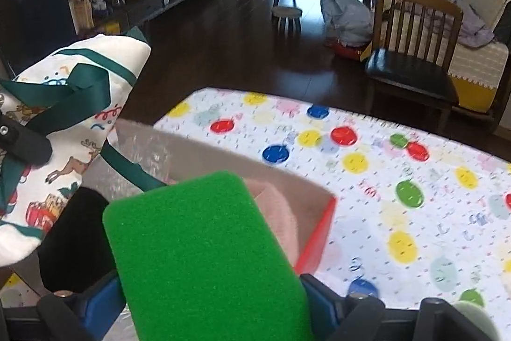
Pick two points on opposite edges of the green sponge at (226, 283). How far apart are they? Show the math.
Physical size: about 5.4 cm
Edges: (132, 312), (289, 264)
Size in pixels = sqrt((289 - 132)^2 + (312 - 264)^2) = 164 px
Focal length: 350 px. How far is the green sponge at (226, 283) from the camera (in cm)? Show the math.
Depth = focal length * physical size / size in pixels = 350 * 5.4 / 164 = 11.5 cm
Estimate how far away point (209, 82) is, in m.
2.120
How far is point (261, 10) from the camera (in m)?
3.105
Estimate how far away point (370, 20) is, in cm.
192.0
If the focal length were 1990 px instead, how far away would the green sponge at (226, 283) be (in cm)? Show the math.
Depth = focal length * physical size / size in pixels = 1990 * 5.4 / 164 = 65.5 cm
